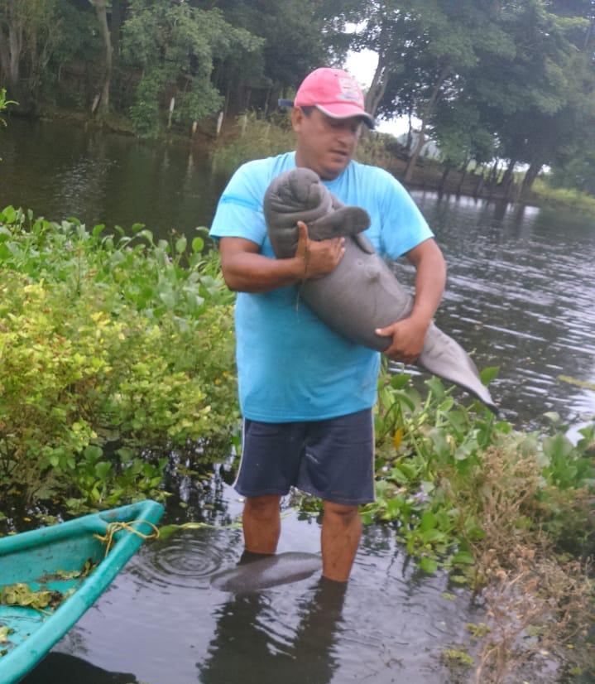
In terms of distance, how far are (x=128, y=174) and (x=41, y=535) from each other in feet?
69.6

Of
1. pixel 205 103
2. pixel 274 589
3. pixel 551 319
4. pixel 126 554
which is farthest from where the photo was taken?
pixel 205 103

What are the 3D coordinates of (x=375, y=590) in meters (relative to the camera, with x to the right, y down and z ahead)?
(0.34, 1.09, 3.92)

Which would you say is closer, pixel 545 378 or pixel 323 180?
pixel 323 180

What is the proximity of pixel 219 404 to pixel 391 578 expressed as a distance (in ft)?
4.21

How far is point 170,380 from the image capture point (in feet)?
13.8

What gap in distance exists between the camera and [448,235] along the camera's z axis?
24.8 m

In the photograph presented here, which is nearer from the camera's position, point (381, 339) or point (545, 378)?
point (381, 339)

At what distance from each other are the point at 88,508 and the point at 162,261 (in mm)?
3464

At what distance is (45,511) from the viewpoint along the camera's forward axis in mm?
4188

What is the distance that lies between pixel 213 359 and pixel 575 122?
56.9 m

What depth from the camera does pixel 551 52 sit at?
52.1 m

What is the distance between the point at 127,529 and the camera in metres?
3.12

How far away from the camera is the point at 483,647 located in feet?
11.2

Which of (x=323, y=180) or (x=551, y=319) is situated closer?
(x=323, y=180)

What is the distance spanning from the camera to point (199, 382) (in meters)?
4.43

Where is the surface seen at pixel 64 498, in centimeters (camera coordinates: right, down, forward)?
(-112, 75, 427)

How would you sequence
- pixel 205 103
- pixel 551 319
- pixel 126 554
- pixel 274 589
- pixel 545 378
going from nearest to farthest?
pixel 126 554
pixel 274 589
pixel 545 378
pixel 551 319
pixel 205 103

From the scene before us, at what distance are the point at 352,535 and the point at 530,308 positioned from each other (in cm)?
1178

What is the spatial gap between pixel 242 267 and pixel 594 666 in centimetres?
205

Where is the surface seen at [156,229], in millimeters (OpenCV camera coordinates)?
(-2548, -2031, 16156)

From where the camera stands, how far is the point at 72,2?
3856 centimetres

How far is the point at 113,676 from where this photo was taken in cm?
305
